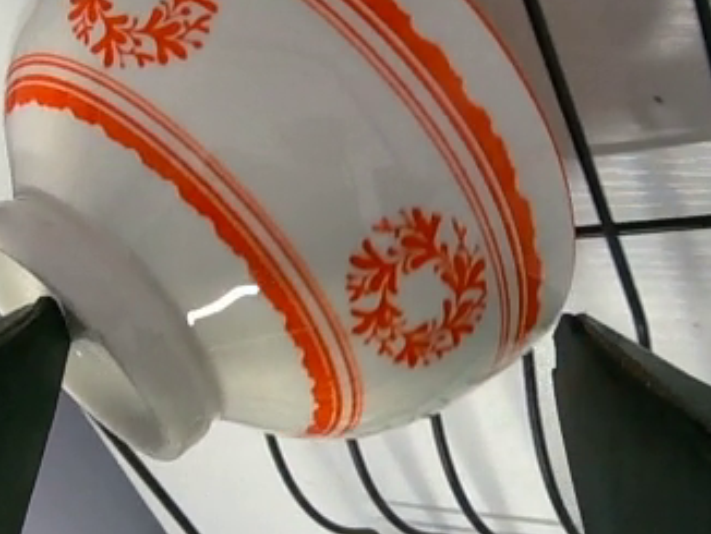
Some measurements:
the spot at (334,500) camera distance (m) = 0.317
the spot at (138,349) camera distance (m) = 0.118
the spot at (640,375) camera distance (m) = 0.112
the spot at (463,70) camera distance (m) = 0.109
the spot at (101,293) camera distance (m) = 0.116
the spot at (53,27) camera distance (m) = 0.119
